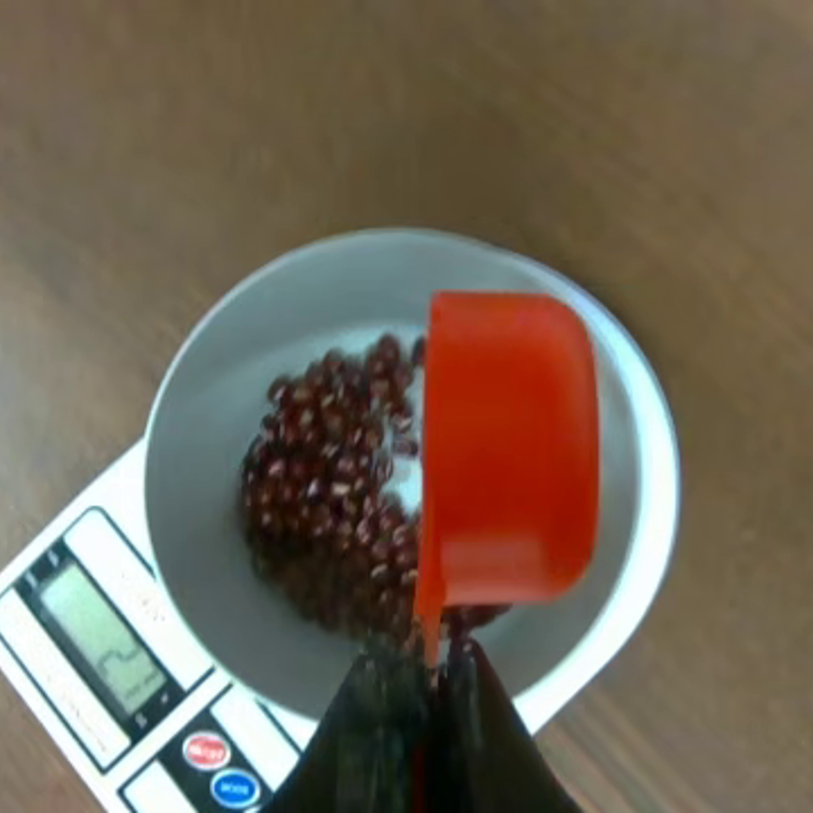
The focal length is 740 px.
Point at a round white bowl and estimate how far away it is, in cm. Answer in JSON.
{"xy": [342, 292], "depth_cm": 20.3}
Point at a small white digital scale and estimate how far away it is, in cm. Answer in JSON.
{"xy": [177, 746], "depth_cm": 22.9}
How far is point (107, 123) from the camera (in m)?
0.295
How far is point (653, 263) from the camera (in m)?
0.272
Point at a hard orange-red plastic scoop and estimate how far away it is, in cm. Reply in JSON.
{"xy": [513, 421], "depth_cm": 10.7}
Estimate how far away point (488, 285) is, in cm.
19.1
